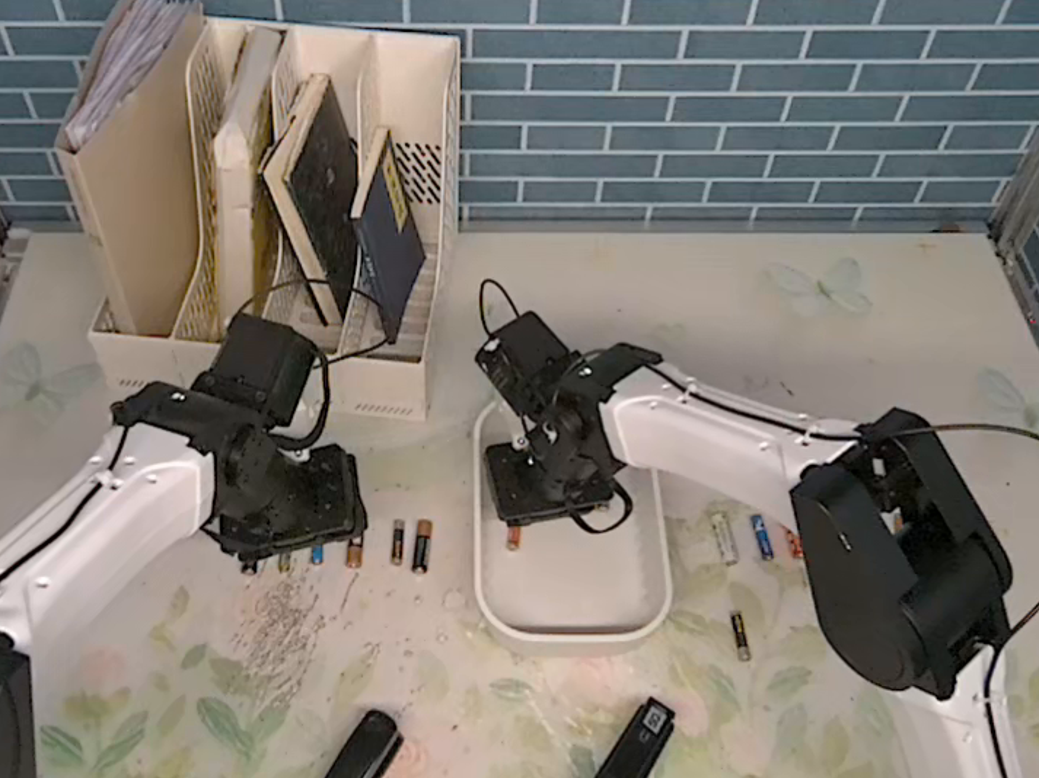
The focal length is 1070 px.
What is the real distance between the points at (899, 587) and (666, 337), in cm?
58.8
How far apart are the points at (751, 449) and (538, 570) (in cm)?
37.9
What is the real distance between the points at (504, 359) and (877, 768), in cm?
44.4
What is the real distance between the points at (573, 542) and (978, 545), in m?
0.441
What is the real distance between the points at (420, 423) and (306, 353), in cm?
32.3
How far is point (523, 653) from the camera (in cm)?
91.2
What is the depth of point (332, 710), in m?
0.884
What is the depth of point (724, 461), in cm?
63.9
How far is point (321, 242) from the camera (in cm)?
105.3
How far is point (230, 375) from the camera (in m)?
0.710
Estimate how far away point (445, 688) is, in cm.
89.6
